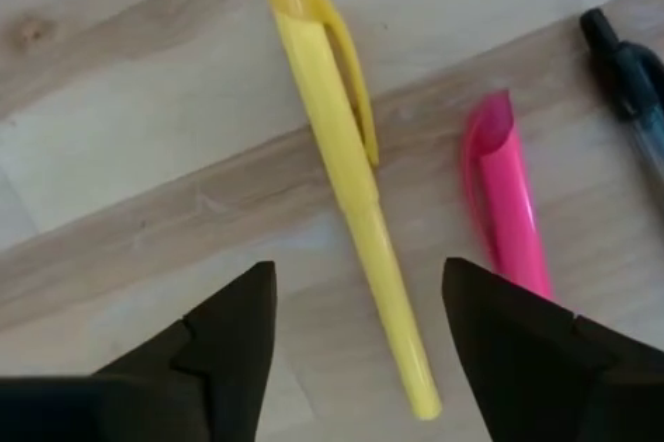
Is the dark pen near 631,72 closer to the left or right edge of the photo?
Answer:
right
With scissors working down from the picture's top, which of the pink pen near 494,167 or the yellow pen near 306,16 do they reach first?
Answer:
the yellow pen
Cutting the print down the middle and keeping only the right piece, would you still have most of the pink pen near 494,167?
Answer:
yes
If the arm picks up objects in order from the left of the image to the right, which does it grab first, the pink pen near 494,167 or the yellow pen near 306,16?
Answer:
the yellow pen
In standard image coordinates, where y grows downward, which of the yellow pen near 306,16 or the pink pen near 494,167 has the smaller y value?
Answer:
the yellow pen
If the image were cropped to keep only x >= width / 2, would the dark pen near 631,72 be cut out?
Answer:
no
